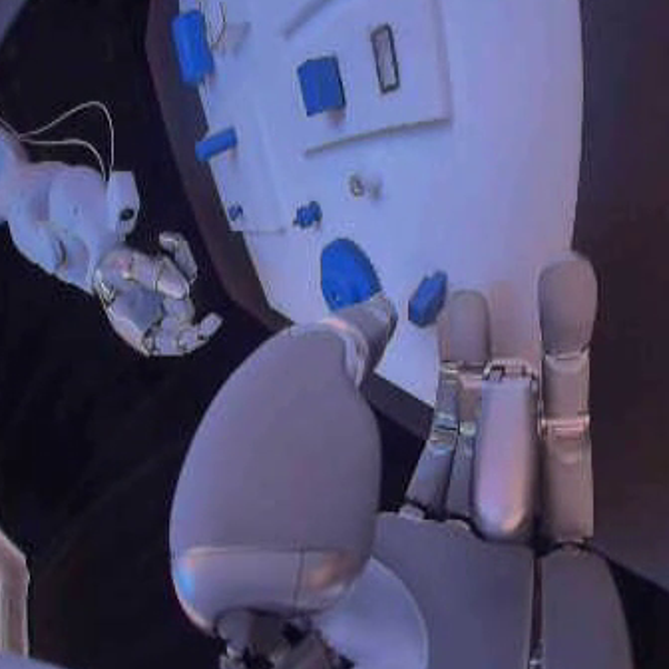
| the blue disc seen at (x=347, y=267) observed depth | 19.3 centimetres |
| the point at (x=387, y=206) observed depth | 15.2 centimetres |
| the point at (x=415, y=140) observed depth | 11.6 centimetres |
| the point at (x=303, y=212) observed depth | 20.4 centimetres |
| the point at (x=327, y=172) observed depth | 17.8 centimetres |
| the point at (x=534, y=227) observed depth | 9.0 centimetres |
